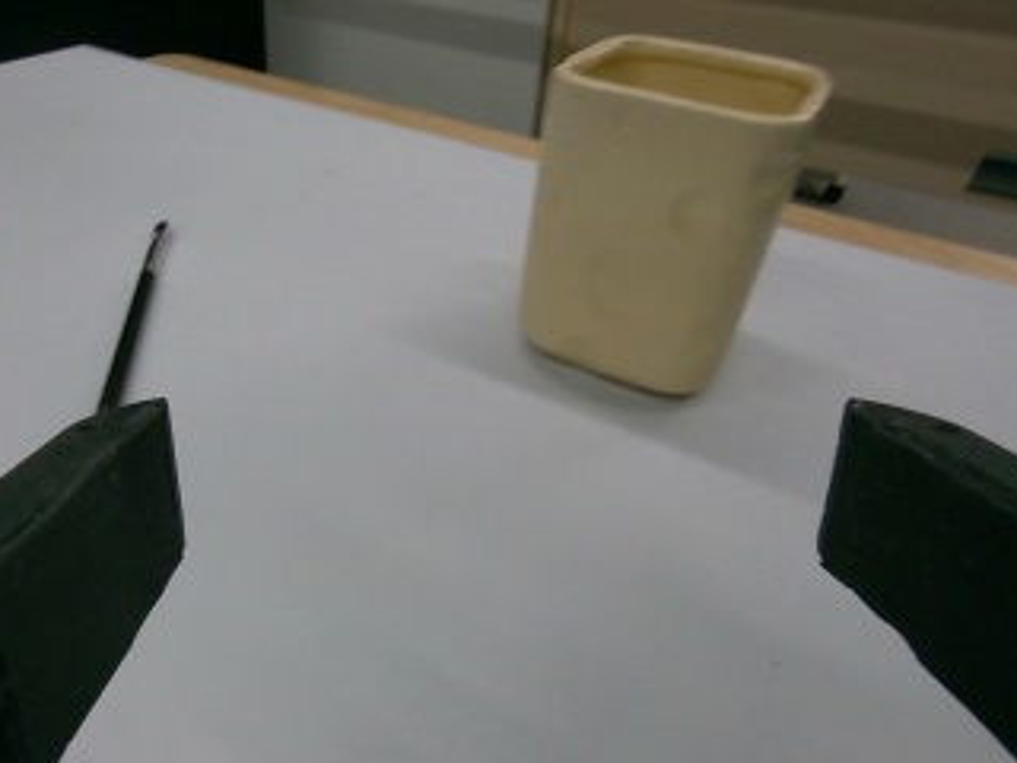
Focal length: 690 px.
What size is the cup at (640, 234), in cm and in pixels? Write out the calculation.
Actual size: about 12.8 cm
Edges: (596, 369), (703, 46)
Size in the image = sqrt((703 - 596)^2 + (369 - 46)^2) = 340 px
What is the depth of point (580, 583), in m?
0.20
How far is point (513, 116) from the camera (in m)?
1.54
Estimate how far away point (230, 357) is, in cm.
27.3
